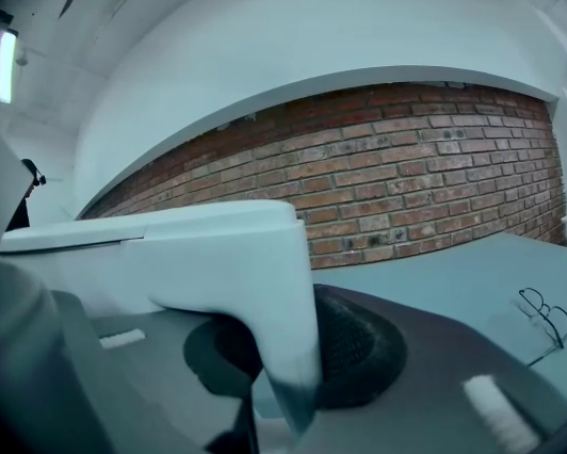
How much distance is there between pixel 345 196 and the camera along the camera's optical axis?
54.0 centimetres

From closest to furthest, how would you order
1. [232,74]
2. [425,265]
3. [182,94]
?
[425,265] < [232,74] < [182,94]

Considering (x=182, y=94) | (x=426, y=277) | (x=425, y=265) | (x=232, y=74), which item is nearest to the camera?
(x=426, y=277)

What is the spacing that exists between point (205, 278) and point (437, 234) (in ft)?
2.321

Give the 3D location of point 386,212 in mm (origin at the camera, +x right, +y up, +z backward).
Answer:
(364, 45, -502)

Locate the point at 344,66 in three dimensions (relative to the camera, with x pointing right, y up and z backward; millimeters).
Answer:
(186, 512, -344)

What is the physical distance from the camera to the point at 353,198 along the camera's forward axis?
0.533m

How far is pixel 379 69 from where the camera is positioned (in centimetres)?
32.0

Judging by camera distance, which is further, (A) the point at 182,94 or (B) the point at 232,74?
(A) the point at 182,94

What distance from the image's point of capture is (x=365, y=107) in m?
0.459

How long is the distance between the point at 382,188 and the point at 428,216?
0.212 metres

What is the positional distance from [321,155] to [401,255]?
1.576 ft

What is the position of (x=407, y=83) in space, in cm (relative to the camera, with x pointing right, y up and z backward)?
(48.5, 56.2, -37.6)

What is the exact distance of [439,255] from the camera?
1.385 feet

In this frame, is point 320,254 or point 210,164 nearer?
point 320,254

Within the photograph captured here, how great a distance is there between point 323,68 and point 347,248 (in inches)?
25.17

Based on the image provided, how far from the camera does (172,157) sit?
79.2 cm

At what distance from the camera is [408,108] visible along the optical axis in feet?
1.319

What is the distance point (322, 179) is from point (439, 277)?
490 millimetres

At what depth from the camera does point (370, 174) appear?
1.640 ft

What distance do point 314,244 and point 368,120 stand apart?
51.4cm

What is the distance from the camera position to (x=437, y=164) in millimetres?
407

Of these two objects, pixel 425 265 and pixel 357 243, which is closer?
pixel 425 265
